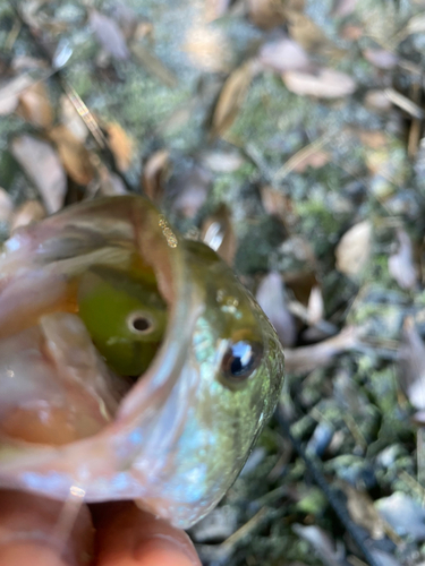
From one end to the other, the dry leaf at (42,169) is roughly 45 mm.
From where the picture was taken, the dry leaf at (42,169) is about 413 mm away.
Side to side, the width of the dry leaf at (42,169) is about 19 mm.
